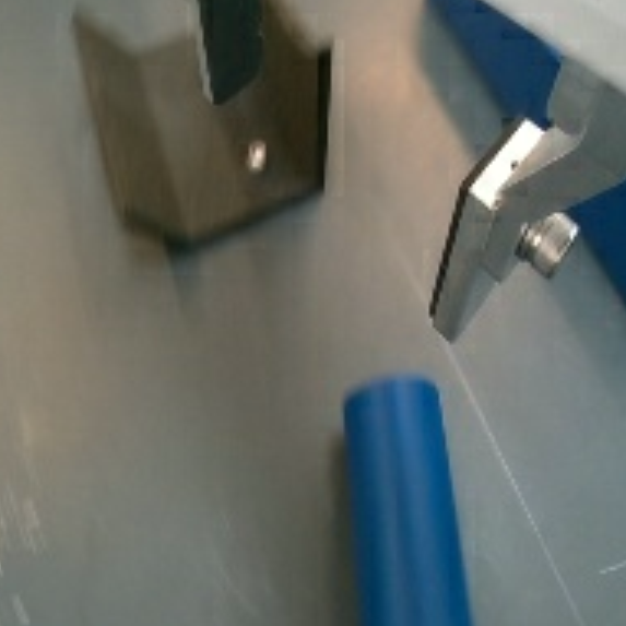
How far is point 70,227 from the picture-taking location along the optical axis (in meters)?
0.269

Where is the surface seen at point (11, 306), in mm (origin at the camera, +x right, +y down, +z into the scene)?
(-149, -3, 250)

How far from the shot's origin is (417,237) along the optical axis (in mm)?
273

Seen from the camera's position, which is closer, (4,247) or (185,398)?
(185,398)

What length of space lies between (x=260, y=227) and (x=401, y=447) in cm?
12.5

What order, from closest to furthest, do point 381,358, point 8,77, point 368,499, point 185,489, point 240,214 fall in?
1. point 368,499
2. point 185,489
3. point 381,358
4. point 240,214
5. point 8,77

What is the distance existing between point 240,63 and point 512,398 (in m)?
0.166

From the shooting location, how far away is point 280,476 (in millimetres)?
224

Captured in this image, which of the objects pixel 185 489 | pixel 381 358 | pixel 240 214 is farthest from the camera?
pixel 240 214

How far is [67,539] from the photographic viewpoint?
0.211 meters

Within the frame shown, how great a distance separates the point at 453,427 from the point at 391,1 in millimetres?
231

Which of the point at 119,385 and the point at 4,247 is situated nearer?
the point at 119,385

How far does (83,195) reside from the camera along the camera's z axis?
27.7 centimetres

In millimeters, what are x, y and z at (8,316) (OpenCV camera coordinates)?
(-149, 1, 248)

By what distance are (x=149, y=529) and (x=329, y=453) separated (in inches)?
3.11

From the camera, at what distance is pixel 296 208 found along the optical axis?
10.94 inches

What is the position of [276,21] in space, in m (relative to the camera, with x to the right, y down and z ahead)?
(-0.019, -0.113, 0.258)

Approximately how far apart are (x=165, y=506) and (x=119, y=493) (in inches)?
0.81

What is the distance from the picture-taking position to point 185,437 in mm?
229

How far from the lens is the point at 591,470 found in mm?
229

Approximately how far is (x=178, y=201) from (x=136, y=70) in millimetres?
81

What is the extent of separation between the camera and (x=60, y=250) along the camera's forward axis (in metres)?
0.263

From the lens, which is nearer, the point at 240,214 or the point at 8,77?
the point at 240,214
